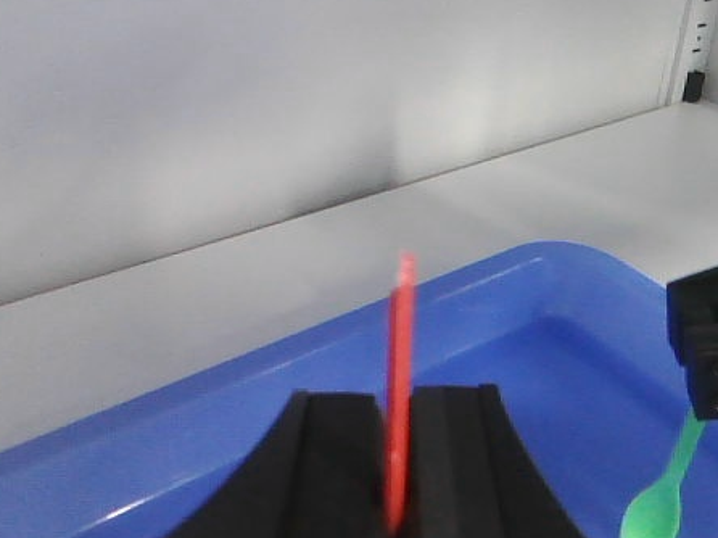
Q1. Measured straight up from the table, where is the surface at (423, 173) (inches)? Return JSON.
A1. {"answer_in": 0.0}

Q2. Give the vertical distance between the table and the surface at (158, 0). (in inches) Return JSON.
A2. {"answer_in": 5.4}

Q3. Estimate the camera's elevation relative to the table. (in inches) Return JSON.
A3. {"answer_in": 9.7}

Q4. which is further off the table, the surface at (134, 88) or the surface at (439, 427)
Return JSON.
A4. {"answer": "surface at (439, 427)"}

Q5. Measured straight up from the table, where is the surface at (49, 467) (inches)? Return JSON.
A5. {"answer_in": 1.2}

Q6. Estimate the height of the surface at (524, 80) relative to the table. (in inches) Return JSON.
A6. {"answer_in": 1.8}

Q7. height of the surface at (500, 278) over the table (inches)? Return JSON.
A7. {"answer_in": 1.2}

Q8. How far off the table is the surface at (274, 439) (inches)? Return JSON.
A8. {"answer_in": 6.8}

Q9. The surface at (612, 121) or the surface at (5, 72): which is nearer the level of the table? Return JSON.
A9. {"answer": "surface at (612, 121)"}

